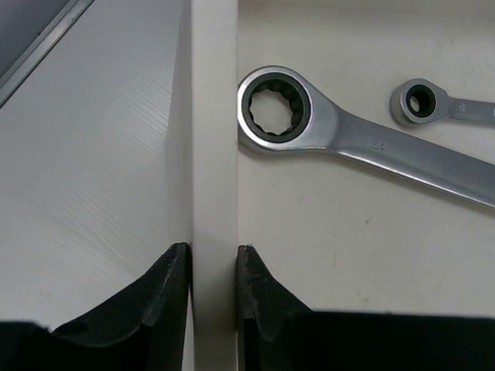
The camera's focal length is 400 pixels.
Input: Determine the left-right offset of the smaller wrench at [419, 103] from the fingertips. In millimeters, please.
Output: 84 millimeters to the right
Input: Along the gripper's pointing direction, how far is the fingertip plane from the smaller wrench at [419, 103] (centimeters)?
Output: 5.5 centimeters
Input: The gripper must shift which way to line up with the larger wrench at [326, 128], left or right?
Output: right
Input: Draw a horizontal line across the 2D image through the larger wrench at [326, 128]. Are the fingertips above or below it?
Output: below
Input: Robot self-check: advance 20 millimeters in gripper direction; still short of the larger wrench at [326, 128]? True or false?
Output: true
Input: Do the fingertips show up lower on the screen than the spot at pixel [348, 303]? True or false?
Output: false
